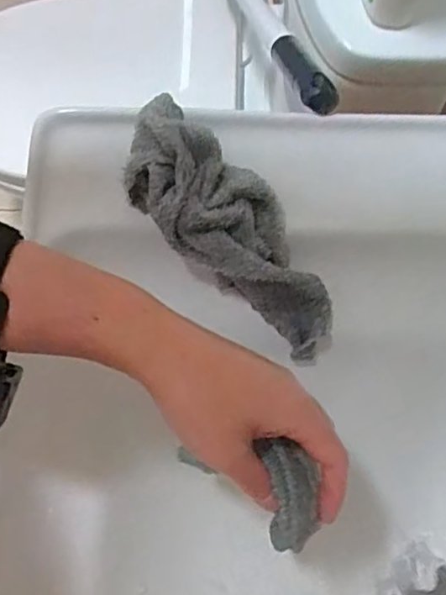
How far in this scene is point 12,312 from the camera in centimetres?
26.9

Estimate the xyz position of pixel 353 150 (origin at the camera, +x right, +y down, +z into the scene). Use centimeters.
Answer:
(9.2, -10.4, 43.3)

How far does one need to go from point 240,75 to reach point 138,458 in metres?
0.692

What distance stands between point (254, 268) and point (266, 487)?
14.1 centimetres

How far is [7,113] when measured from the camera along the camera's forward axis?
3.778 feet

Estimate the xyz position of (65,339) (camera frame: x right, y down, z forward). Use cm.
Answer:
(-6.8, 1.8, 27.4)

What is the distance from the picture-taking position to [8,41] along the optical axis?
1005mm

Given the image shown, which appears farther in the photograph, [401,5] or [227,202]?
[401,5]

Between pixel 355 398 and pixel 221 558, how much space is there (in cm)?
15.1

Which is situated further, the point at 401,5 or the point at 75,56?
the point at 75,56

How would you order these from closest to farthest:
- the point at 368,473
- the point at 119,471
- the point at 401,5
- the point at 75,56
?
the point at 119,471
the point at 368,473
the point at 401,5
the point at 75,56

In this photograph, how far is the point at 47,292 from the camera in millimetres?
273

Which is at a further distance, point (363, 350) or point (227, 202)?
point (363, 350)

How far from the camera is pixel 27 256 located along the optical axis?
10.79 inches

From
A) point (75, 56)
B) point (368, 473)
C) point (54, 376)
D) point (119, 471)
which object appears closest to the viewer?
point (54, 376)

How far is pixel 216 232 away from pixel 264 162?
6.7 centimetres

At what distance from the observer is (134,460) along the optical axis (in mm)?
437

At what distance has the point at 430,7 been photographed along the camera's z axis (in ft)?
1.904

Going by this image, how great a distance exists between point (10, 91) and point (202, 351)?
3.212ft

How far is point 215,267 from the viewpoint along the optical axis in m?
0.410

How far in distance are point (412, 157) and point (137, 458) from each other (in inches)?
11.15

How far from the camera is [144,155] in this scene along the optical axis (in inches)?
16.42

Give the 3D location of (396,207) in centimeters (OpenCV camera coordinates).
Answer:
(12.2, -6.3, 43.2)
